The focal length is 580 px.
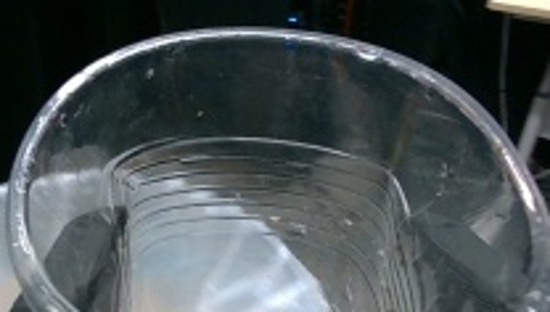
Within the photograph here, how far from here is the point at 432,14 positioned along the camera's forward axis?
165.7 cm

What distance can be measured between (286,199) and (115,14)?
1.624m

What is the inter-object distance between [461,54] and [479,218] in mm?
2020

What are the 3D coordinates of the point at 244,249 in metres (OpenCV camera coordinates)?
(-0.008, 0.025, 0.154)

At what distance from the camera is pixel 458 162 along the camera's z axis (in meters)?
0.100

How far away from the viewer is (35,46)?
159.4 centimetres

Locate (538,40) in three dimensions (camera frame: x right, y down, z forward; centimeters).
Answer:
(77.4, -33.6, 184.7)

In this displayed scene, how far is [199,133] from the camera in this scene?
0.130 meters

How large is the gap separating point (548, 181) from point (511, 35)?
0.511 meters

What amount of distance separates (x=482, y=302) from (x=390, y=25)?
1934mm

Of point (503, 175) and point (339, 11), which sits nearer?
point (503, 175)

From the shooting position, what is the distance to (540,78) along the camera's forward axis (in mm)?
1891

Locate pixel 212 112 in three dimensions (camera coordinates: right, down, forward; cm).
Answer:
(-1.4, -1.0, 12.9)

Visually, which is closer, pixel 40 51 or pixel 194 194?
pixel 194 194

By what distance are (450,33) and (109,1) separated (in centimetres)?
108.6

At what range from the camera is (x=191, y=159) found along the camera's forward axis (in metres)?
0.133

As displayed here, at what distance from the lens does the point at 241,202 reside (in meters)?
0.146

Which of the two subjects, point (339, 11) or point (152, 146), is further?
point (339, 11)

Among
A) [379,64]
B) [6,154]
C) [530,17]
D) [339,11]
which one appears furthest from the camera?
[339,11]

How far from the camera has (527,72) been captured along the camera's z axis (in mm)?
1914

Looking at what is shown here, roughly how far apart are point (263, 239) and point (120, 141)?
57 mm

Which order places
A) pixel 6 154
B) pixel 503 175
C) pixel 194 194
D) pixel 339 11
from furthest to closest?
1. pixel 339 11
2. pixel 6 154
3. pixel 194 194
4. pixel 503 175

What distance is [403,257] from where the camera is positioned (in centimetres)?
11.7
